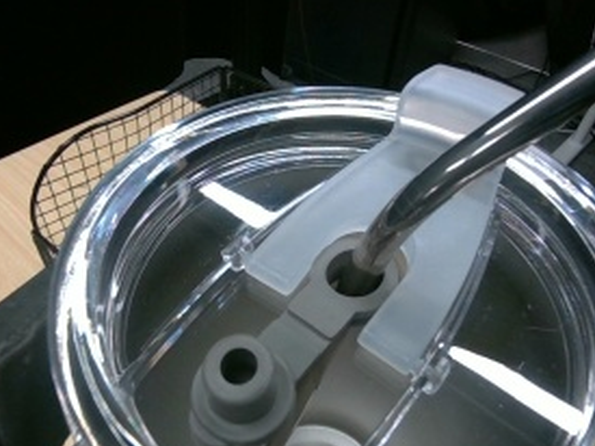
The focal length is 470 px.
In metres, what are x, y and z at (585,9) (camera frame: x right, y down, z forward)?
(1.044, -0.773, 1.724)

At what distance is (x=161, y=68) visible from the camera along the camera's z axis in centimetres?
163.7

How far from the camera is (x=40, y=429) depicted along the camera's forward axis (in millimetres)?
63

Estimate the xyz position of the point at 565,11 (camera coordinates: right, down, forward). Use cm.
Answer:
(99.9, -78.6, 176.9)

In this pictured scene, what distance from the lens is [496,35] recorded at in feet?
6.89

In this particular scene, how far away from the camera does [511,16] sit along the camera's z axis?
2.02 metres

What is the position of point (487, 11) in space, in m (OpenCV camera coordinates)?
(0.826, -0.915, 2.062)

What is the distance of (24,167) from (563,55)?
196.1 centimetres

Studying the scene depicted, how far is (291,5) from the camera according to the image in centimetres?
167.1

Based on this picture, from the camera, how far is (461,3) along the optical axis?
77.00 inches

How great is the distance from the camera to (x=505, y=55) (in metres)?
2.12

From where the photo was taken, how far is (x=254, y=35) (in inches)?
66.51

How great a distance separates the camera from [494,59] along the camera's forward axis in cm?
213.5
